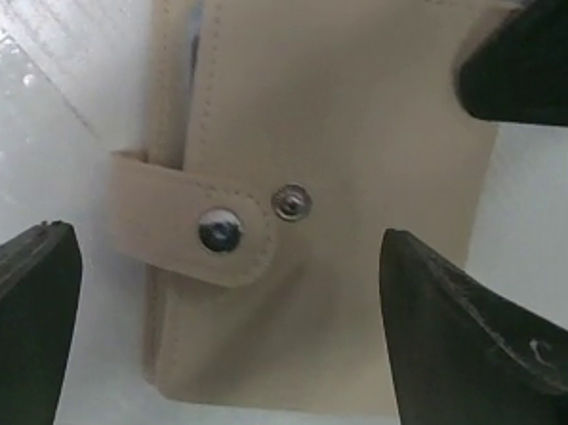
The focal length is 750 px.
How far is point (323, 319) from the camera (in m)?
0.183
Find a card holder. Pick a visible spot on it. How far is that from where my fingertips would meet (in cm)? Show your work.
Where the fingertips would meet: pixel (222, 241), depth ≈ 15.0 cm
Card holder: pixel (321, 134), depth ≈ 17.3 cm
Forward = object depth − fingertip depth = 17.3 − 15.0 = 2.3 cm
Right of the fingertips ≈ 2.2 cm
Down from the fingertips ≈ -2.2 cm
Distance = √(forward² + right² + down²) = √(2.3² + 2.2² + (-2.2)²) = 3.9 cm
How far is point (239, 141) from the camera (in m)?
0.172
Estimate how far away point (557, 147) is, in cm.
19.8
